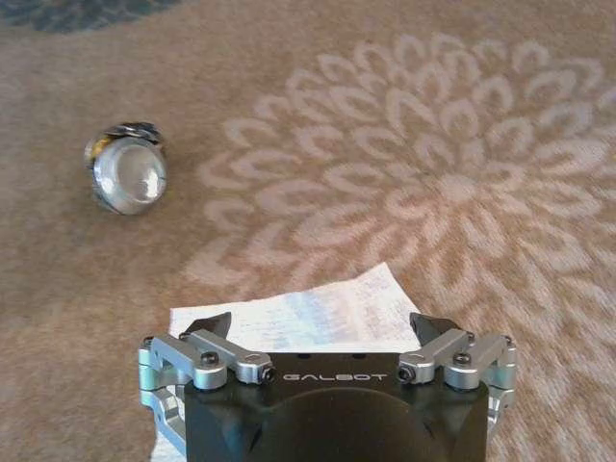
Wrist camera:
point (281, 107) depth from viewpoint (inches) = 15
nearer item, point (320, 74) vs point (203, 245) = point (203, 245)
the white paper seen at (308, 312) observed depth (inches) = 11
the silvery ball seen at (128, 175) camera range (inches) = 12
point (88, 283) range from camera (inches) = 12
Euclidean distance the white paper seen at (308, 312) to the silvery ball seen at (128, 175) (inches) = 7
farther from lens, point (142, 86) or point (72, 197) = point (142, 86)
